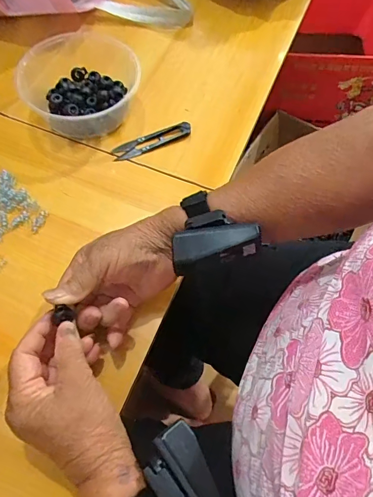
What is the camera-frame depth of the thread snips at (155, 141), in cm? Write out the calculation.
Edge pixels: (114, 156), (191, 126)
Actual size across the line of sight ≈ 10.1 cm
Size in the image = √((191 - 114)² + (156 - 126)²) = 83 px
Focal length ≈ 390 px
Depth = focal length × actual size / size in the image = 390 × 10.1 / 83 = 47.5 cm
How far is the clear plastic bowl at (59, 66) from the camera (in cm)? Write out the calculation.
Edge pixels: (15, 79), (140, 79)
Actual size across the line of sight ≈ 15.4 cm
Size in the image = 140 - 15 = 125 px
Depth = focal length × actual size / size in the image = 390 × 15.4 / 125 = 48.0 cm
